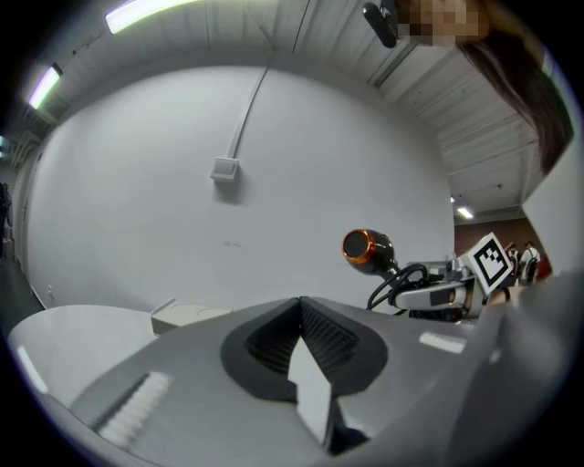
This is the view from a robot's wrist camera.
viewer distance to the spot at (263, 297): 0.47 m
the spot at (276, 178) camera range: 0.52 m
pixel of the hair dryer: (367, 248)
